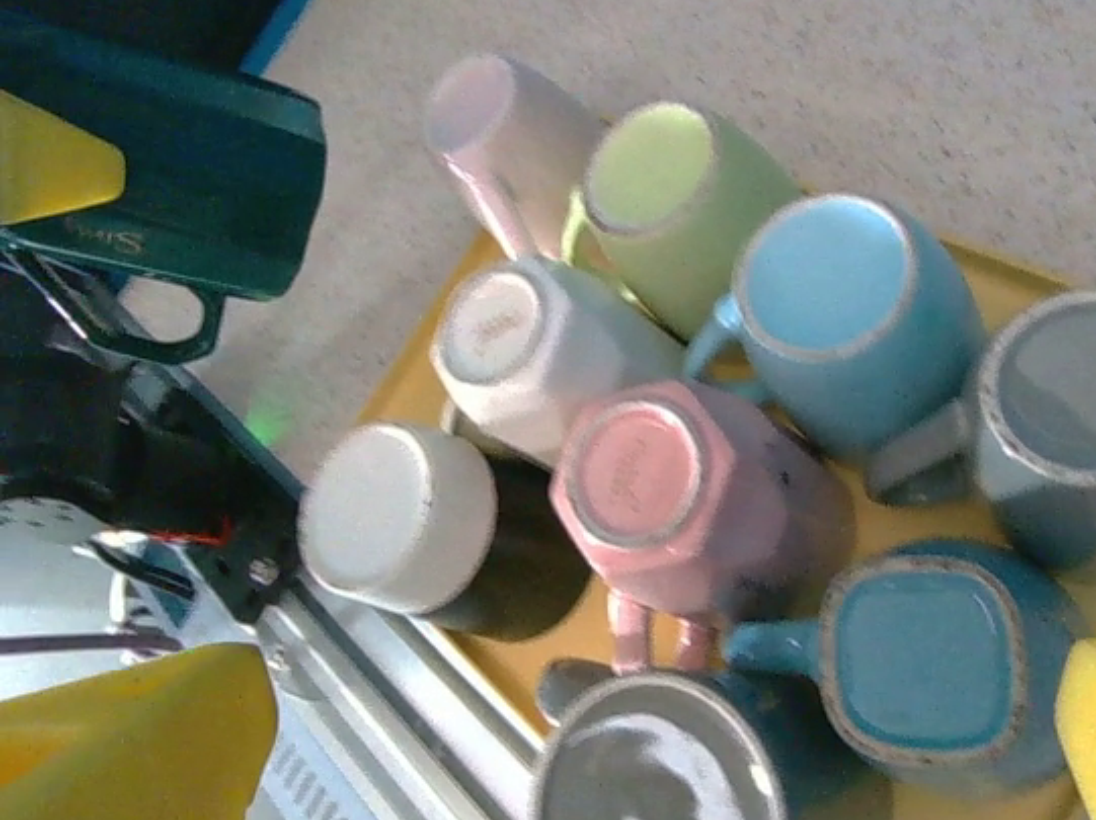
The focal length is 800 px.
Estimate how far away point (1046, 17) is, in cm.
35.0
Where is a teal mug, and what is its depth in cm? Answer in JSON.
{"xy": [934, 650], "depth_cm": 19.4}
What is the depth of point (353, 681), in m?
0.405
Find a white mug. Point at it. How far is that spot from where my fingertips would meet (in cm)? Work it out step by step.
Where the fingertips would meet: at (663, 681), depth: about 9.3 cm
White mug: at (537, 339), depth: about 27.5 cm
Ahead = object depth - fingertip depth = 27.5 - 9.3 = 18.2 cm
Right of the fingertips: about -4.1 cm
Down from the fingertips: about -5.1 cm
Total distance = sqrt(ahead^2 + right^2 + down^2) = sqrt(18.2^2 + (-4.1)^2 + (-5.1)^2) = 19.3 cm
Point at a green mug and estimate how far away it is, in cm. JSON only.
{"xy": [677, 191], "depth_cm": 27.8}
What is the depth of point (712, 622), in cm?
27.5
